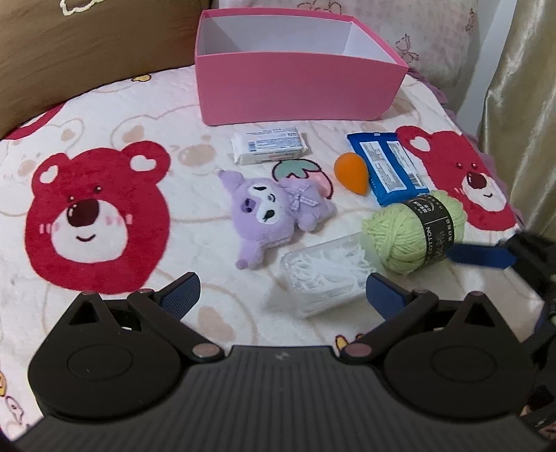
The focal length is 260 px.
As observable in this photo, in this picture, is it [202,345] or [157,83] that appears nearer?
[202,345]

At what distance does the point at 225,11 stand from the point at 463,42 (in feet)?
1.892

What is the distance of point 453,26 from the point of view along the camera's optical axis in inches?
15.17

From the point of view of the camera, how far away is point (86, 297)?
7.6 cm

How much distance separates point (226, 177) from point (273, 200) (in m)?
0.058

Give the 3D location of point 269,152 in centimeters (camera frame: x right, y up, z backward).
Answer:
(-1.3, 7.4, -30.2)

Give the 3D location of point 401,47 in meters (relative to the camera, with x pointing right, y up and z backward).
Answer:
(0.262, 0.366, -0.435)

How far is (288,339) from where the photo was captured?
0.695ft

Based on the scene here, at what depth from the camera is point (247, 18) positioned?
356mm

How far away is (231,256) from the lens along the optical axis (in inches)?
9.79

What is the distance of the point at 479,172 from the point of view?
1.152ft

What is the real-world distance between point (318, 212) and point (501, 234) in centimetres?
30.7

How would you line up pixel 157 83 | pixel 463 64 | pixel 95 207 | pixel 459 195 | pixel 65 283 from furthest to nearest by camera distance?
1. pixel 463 64
2. pixel 157 83
3. pixel 459 195
4. pixel 95 207
5. pixel 65 283

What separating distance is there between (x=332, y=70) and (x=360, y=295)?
259 millimetres

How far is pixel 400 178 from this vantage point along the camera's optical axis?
0.301 m

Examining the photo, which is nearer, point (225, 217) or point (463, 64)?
point (225, 217)

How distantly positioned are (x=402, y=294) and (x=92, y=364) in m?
0.114

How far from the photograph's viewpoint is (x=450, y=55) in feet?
1.460

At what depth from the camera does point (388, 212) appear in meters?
0.229

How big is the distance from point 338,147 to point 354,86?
0.089 meters

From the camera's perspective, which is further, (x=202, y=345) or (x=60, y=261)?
(x=60, y=261)

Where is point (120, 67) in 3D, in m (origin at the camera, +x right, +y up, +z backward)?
(-0.288, 0.264, -0.343)

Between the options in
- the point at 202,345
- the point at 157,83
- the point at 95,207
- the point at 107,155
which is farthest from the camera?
the point at 157,83
